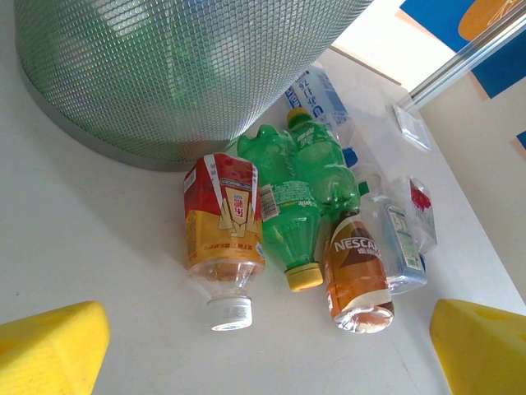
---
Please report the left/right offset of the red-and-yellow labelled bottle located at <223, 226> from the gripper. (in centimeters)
3.1 cm left
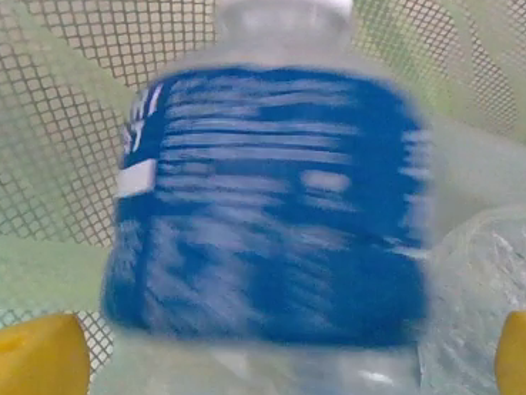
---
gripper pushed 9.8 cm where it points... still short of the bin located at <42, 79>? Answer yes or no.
No
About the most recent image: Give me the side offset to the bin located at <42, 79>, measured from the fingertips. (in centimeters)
6.3 cm left
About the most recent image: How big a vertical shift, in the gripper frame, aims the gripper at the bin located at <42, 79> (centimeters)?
2.4 cm up
